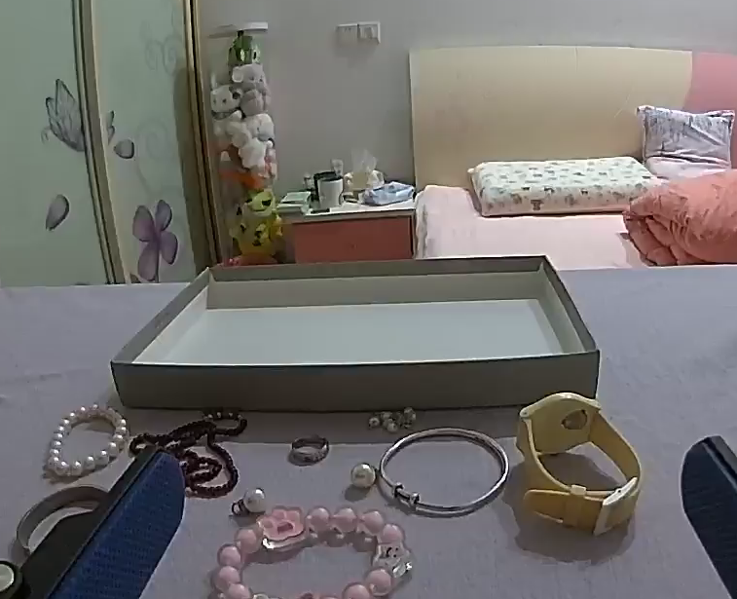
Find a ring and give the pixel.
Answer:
(310, 450)

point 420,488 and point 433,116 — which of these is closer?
point 420,488

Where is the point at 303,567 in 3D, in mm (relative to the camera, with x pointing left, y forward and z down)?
(32, 255, 122)

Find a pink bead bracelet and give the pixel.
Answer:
(312, 569)

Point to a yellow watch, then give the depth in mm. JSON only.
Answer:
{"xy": [577, 467], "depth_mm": 302}

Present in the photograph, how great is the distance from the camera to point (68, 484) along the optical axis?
1.043ft

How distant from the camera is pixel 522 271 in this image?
1.774 feet

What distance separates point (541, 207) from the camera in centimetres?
191.6

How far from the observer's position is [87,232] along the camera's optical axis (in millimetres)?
1590

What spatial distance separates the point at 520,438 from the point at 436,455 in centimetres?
5.3

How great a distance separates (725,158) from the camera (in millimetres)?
2072

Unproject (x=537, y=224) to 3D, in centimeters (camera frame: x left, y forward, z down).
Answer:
(-52.5, 181.1, -23.3)

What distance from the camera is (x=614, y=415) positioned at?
0.34m

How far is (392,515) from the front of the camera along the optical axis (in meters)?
0.28

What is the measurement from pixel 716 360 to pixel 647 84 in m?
2.15

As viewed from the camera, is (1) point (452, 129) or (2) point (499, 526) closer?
(2) point (499, 526)

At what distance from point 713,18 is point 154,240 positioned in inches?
95.01

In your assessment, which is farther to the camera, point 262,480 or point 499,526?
point 262,480

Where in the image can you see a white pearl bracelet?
[83,440]

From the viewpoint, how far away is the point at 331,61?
228.6 cm

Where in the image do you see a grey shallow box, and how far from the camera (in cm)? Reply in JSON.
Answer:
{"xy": [358, 382], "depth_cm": 36.9}

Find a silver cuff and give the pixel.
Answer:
[47,510]

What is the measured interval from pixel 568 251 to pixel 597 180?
1.713 ft
